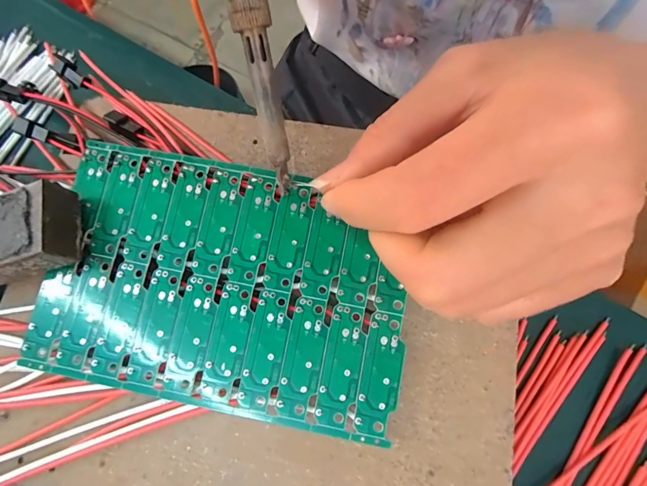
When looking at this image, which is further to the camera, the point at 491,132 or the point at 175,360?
the point at 175,360

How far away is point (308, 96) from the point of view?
376 millimetres

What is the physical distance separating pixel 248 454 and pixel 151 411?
1.61 inches

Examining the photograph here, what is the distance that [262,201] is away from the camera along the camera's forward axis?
143 mm

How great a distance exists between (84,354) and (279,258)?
0.268ft

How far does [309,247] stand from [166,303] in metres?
0.058

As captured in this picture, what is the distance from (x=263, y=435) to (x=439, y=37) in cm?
23.1

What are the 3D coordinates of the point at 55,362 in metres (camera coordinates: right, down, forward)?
(-0.100, 0.045, 0.133)

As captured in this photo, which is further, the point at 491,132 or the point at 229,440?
the point at 229,440

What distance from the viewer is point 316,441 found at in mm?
137

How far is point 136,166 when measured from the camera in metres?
0.147

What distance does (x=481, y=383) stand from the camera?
14.2 centimetres

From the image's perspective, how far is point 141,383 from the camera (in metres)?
0.131

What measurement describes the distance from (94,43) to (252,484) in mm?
256

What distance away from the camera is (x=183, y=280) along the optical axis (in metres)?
0.139

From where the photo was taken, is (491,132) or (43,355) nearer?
(491,132)

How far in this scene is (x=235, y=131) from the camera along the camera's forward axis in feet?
0.570

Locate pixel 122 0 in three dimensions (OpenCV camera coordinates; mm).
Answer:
(-683, -823, 1228)

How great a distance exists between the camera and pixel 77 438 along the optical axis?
135 millimetres

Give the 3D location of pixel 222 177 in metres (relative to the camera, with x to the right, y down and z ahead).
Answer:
(-0.040, -0.026, 0.144)

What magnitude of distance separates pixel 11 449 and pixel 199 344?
8.5 cm
